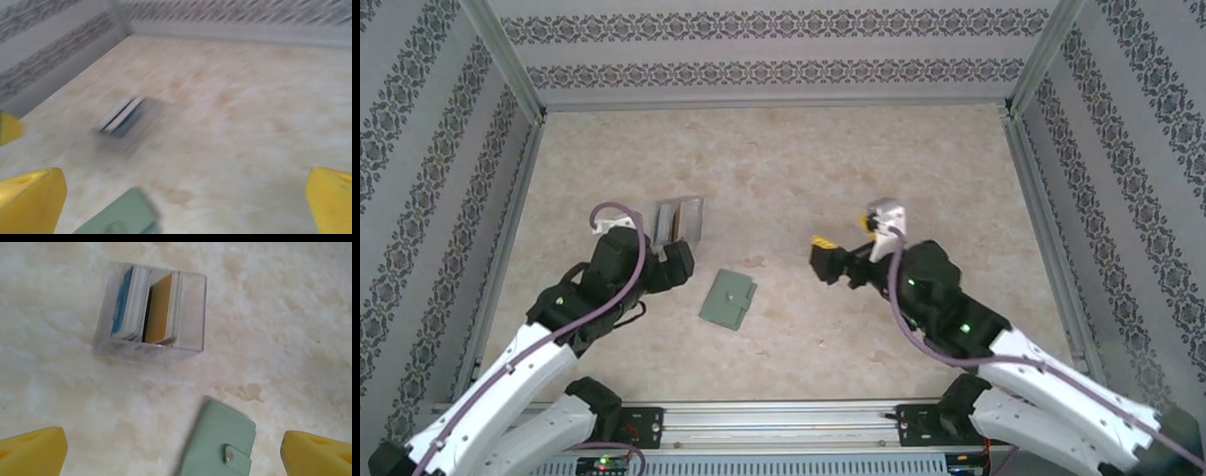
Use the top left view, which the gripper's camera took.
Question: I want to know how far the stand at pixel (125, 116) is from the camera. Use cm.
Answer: 47.0 centimeters

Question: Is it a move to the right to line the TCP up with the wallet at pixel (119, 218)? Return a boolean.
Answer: false

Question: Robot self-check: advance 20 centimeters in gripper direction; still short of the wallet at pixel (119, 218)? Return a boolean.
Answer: false

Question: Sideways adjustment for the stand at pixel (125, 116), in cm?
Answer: 11.2 centimeters to the left

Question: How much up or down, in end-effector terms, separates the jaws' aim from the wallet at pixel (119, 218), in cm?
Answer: 24.1 centimeters down

